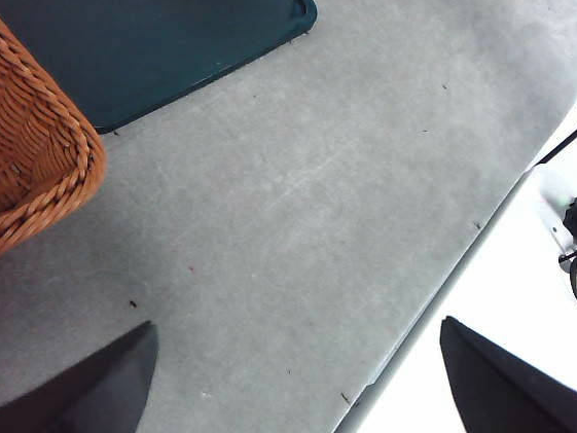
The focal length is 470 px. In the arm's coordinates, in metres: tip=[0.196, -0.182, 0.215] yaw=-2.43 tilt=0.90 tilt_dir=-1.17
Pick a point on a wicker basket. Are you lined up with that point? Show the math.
Wicker basket: at (33, 151)
Where the gripper would land if lowered straight down: (187, 408)
Error right in the image ≈ -0.110 m
Error up in the image ≈ 0.133 m
Image right, in the arm's axes = (cos(yaw), sin(yaw)) = (cos(-2.43), sin(-2.43)) = (-0.757, -0.653)
Image up, in the arm's axes = (-sin(yaw), cos(yaw)) = (0.653, -0.757)
Move = error right · image right + error up · image up = -0.110 · (-0.757, -0.653) + 0.133 · (0.653, -0.757) = (0.170, -0.029) m
Goal = tip + move = (0.196, -0.182) + (0.170, -0.029) = (0.366, -0.211) m
Length of the move = √(0.170² + (-0.029)²) = 0.172 m
Lined up (within 0.02 m)? 0.172 ≥ 0.02, so no
